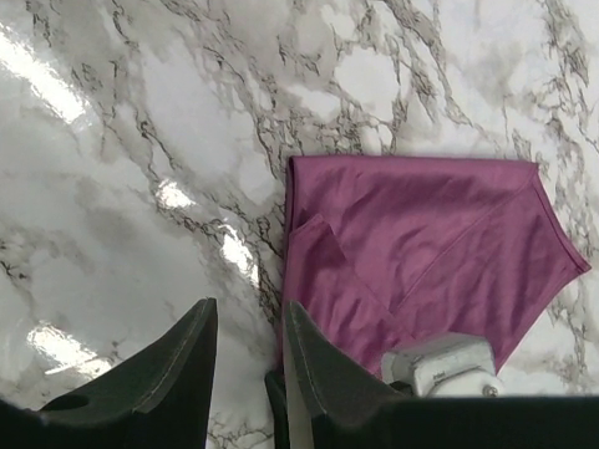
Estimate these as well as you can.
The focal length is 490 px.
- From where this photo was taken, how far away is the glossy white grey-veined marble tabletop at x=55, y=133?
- Looks like 24.0 cm.
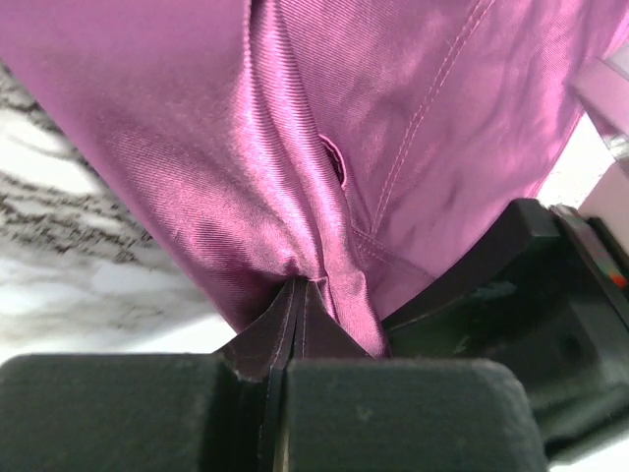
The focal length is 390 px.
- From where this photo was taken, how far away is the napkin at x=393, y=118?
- Looks like 14.5 cm.
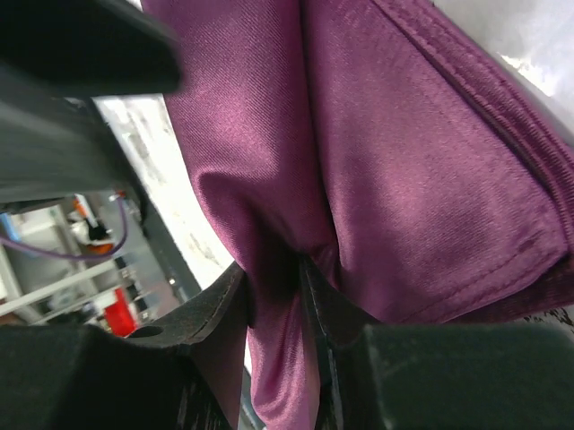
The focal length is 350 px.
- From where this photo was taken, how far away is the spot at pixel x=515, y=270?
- Looks like 8.3 cm.
